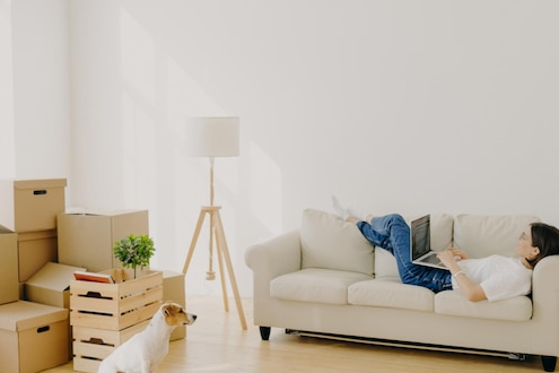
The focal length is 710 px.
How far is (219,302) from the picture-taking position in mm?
5680

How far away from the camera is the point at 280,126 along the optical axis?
559 cm

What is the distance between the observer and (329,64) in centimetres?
542

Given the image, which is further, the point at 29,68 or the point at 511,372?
the point at 29,68

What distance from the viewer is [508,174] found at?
4.93 m

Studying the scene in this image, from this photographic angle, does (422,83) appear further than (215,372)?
Yes

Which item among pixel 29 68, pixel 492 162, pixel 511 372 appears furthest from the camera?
pixel 29 68

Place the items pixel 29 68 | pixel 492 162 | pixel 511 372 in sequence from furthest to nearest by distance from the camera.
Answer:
pixel 29 68 → pixel 492 162 → pixel 511 372

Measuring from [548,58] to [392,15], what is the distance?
1.14 m

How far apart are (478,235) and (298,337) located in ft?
4.39

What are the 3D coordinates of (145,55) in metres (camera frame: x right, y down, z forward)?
(-1.14, -1.10, 6.04)

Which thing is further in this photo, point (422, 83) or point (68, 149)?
point (68, 149)

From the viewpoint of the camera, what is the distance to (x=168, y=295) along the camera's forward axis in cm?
472

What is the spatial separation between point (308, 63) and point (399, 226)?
5.33 ft

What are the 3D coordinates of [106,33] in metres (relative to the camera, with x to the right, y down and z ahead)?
(-1.50, -1.33, 6.20)

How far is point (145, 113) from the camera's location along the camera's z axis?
606 cm

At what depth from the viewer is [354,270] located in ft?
15.7

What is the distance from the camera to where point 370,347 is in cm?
444

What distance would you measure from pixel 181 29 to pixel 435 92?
2178mm

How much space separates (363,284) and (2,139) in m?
3.31

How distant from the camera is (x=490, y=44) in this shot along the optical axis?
494 centimetres

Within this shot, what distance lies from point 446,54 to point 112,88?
113 inches

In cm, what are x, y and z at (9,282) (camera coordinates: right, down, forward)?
(-160, 56, 424)
